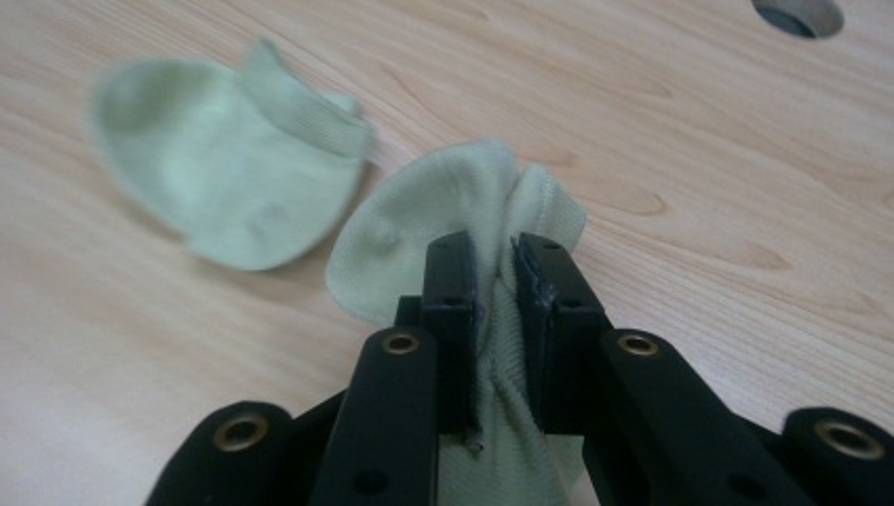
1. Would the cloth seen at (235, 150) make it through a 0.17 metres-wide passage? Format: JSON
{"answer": true}
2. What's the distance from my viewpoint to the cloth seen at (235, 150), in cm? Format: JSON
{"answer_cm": 17.0}
